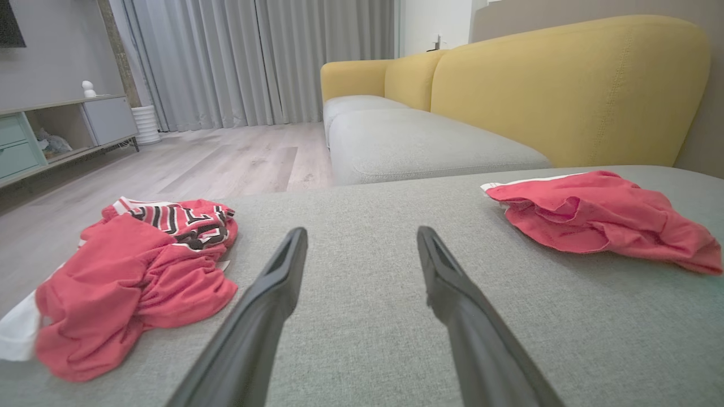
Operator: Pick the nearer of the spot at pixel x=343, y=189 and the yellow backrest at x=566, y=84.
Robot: the spot at pixel x=343, y=189
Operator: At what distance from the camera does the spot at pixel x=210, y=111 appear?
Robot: approx. 3432 mm
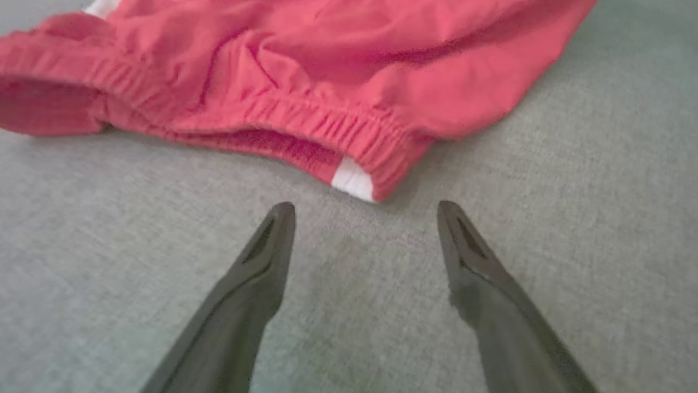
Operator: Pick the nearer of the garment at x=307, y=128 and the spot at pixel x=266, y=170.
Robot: the garment at x=307, y=128
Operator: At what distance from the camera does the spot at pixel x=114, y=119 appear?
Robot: approx. 155 mm
